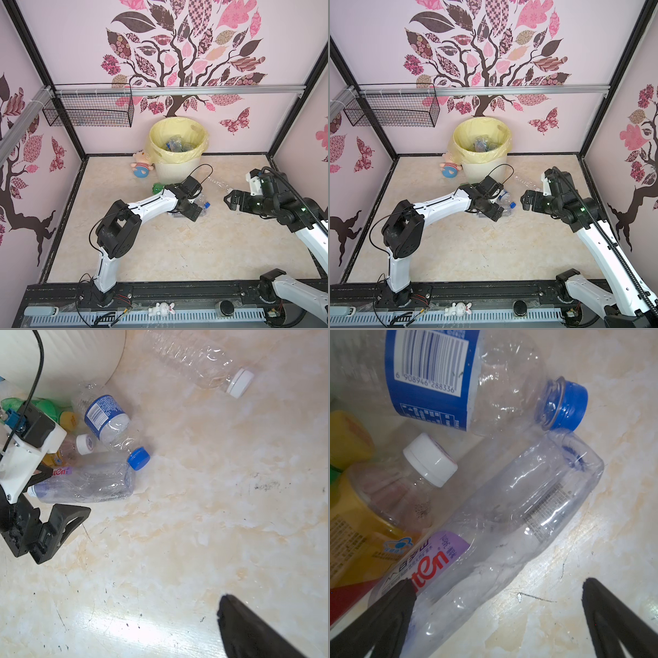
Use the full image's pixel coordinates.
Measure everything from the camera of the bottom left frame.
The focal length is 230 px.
Tell me by how much the white cap at column 240, row 383 is farther from the camera than the surface at column 6, row 527. Around 99 mm.
Estimate how far from the lens the surface at column 226, row 337 is. Around 360 mm.
Estimate the true distance between the surface at column 172, row 443 and the white cap at column 240, row 383. Around 111 mm.
How far back from the lens is the surface at column 172, row 443? Around 357 mm.
